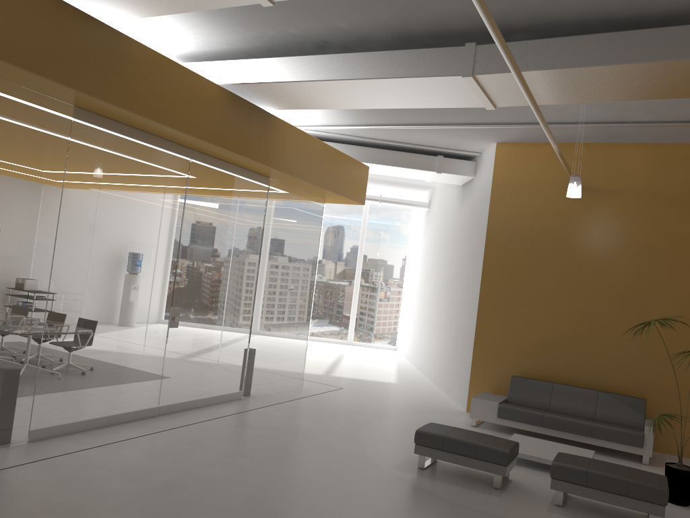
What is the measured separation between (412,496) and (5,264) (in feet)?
14.0

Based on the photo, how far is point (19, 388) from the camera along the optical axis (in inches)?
221

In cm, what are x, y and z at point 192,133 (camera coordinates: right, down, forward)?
(-169, -139, 664)

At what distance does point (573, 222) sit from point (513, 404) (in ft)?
9.79

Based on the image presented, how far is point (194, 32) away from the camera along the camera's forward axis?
681cm

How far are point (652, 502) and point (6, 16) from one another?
268 inches

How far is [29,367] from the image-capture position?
224 inches

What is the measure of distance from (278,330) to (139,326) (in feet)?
9.66

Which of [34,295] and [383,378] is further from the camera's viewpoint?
[383,378]

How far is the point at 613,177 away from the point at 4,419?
857 centimetres

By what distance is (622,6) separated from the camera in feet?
16.7

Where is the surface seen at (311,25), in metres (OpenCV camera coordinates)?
(-0.35, -2.43, 6.22)

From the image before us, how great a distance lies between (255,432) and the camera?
7.05m

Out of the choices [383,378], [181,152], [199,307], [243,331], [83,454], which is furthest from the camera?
[383,378]

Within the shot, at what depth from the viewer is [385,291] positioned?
58.9ft

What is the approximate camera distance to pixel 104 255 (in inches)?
250

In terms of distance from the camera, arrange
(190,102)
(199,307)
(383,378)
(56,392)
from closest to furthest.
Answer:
(56,392) → (190,102) → (199,307) → (383,378)

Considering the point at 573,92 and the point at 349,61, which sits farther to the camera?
the point at 349,61

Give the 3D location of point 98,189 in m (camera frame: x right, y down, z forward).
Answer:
(-2.56, -0.72, 6.20)

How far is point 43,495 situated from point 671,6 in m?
6.39

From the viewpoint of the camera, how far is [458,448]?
6.19 meters

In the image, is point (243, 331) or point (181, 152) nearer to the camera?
point (181, 152)

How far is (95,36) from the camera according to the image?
5.41 meters
